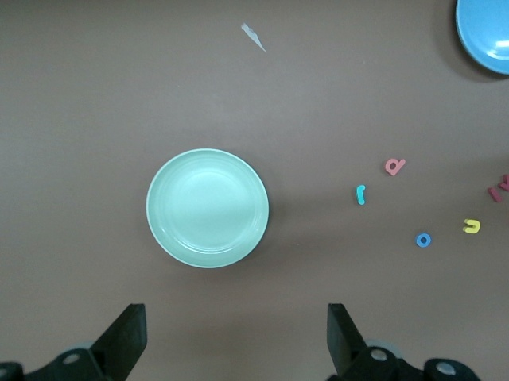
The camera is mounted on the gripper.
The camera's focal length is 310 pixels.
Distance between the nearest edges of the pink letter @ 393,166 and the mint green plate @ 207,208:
20.5 cm
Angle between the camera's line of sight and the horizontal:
83°
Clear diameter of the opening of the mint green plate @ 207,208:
18.5 cm
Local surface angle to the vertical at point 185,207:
88°
